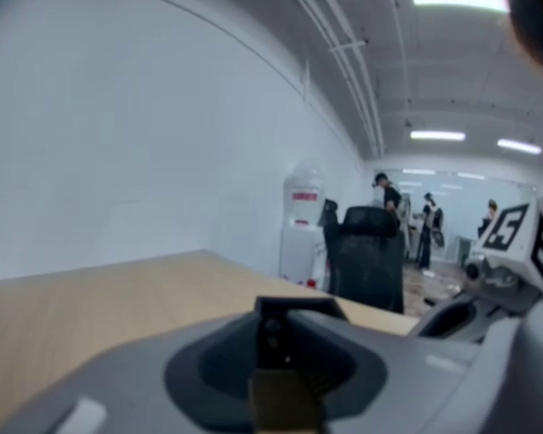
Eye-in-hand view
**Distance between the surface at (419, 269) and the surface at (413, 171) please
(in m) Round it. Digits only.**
2.5

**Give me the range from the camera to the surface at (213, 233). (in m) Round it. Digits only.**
0.8

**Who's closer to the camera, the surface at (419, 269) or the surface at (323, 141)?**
surface at (323, 141)

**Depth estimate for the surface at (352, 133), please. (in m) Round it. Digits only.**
3.1

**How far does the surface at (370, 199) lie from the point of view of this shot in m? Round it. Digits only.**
4.0

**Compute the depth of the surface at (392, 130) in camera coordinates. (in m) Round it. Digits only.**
3.6

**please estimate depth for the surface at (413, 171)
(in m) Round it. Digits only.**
3.3

